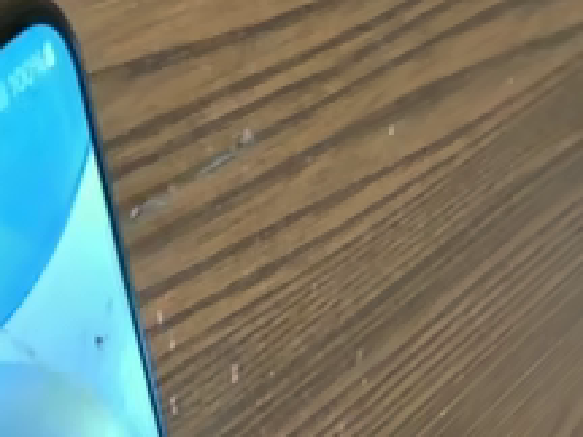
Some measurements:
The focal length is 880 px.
Along the camera's viewing axis, the spot at column 12, row 381 is 8.8cm out.
The range from the camera to the spot at column 139, row 14 is 10.3cm.
The z-distance from the camera to the spot at column 576, row 66 is 20.5cm.
